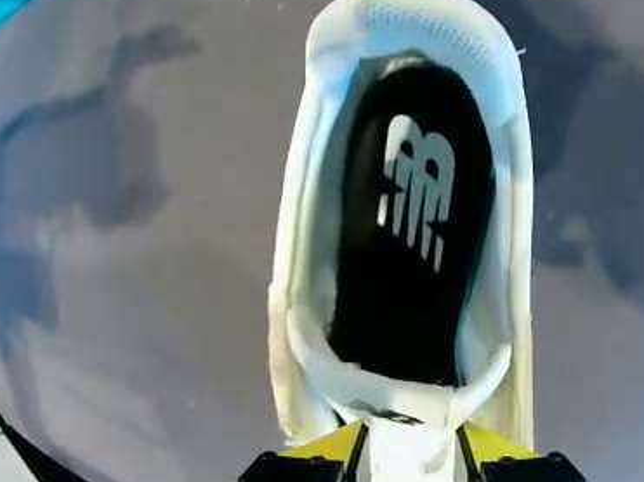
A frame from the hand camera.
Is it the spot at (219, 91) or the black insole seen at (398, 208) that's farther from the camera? spot at (219, 91)
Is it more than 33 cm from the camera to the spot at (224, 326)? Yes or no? No
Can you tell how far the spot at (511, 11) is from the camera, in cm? 14.0
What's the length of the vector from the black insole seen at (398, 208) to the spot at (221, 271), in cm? 12.4
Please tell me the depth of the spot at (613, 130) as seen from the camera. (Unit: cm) 13.9
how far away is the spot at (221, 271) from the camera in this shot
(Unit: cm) 21.9
